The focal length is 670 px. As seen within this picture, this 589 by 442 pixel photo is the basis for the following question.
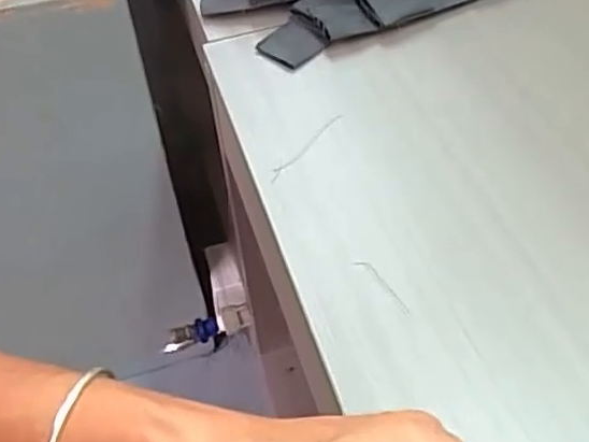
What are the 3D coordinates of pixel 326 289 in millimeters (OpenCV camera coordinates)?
(18, 38, 414)

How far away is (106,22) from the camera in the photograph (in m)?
0.650

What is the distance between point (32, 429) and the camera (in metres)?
0.272

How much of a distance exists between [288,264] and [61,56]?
1.303 feet

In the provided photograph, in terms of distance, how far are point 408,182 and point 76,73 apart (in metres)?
0.407

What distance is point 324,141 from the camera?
0.488 meters

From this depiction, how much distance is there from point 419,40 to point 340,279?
0.240 metres

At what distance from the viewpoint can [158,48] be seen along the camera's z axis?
5.463 ft

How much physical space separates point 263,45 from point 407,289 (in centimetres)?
24.8

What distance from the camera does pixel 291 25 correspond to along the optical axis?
0.566 m

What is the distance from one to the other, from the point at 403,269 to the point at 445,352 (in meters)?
0.055

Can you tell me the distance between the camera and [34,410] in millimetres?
273

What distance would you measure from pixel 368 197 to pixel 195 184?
79.2cm

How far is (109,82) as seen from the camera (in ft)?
2.303

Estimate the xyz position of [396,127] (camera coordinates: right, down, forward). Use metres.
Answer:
(0.073, -0.070, 0.484)

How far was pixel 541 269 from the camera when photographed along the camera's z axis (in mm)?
410

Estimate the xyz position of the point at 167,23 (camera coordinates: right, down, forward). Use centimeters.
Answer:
(-32.2, -50.2, 162.6)

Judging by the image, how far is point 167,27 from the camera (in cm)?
163.0
